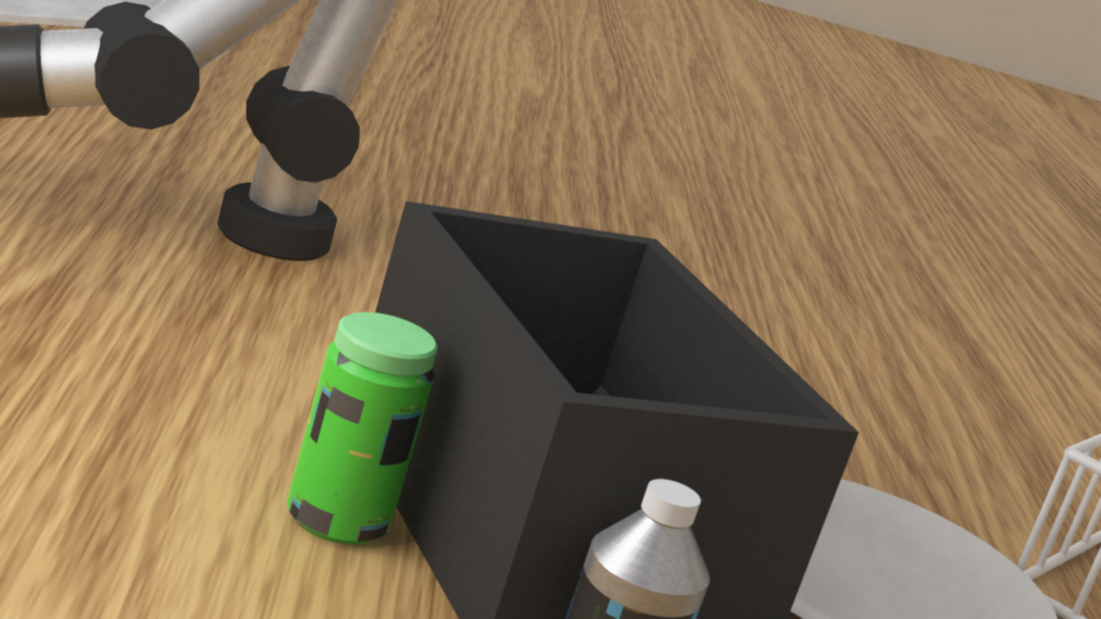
closer to camera (the bottle near column 646, row 562 vs the spot at pixel column 2, row 96) ... The bottle near column 646, row 562
the spot at pixel column 876, row 610-the spot at pixel column 1080, row 397 closer to camera ... The spot at pixel column 876, row 610
the jar near column 362, row 428–the bottle near column 646, row 562 distance ... 0.21 metres
the jar near column 362, row 428 camera distance ... 1.10 metres
depth at the spot at pixel column 452, row 484 ... 1.12 metres
further back: the spot at pixel column 645, row 0 or the spot at pixel column 579, row 284 ... The spot at pixel column 645, row 0
sensor-to-spot at pixel column 296, row 99 distance ... 1.52 metres
